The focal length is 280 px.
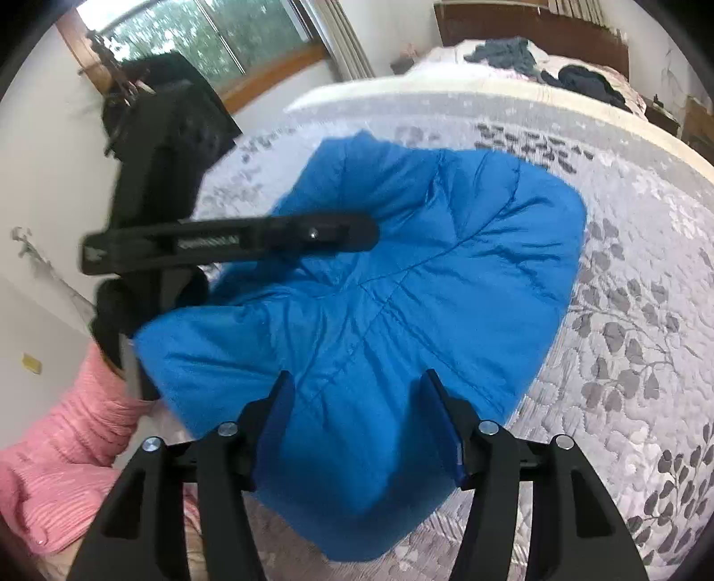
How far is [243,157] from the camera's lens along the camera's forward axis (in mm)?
577

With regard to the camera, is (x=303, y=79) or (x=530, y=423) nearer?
(x=530, y=423)

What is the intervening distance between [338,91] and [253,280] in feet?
2.605

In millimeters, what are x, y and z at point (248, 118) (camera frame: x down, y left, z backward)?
(-1118, 659, -1283)

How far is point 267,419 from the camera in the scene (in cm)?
8.4

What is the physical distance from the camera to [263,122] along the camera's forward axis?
1365mm

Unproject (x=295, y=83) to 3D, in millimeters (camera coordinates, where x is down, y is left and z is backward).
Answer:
(-1481, 417, -1376)

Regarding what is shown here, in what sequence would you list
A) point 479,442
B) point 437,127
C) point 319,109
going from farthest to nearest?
point 319,109 > point 437,127 > point 479,442

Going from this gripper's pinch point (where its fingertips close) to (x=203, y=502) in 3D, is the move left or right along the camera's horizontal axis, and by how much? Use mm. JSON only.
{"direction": "left", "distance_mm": 38}

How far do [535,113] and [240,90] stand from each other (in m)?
1.607

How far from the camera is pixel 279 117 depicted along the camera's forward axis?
26.69 inches

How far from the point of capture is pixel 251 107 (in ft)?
4.139

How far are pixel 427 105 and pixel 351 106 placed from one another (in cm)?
19.7

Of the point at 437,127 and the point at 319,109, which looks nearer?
the point at 437,127

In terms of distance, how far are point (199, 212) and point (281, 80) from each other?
4.877 feet

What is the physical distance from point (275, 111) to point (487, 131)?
1598 mm

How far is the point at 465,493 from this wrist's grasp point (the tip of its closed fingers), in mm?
127

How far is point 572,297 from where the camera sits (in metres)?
0.182

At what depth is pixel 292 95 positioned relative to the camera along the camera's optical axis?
4.616 feet

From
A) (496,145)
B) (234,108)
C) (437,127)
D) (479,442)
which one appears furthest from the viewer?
(234,108)

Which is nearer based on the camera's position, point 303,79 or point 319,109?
point 319,109

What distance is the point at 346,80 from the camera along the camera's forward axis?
1.557m

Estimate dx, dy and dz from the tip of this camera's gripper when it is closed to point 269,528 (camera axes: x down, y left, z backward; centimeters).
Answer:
(17.1, 8.3, -5.0)

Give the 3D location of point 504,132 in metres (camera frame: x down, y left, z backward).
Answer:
(-0.262, -0.225, -0.317)

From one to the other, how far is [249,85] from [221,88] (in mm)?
176

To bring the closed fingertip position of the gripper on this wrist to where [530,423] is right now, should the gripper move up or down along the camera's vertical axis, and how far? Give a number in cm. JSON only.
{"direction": "down", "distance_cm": 5.1}

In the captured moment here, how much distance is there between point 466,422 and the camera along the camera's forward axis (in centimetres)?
8.2
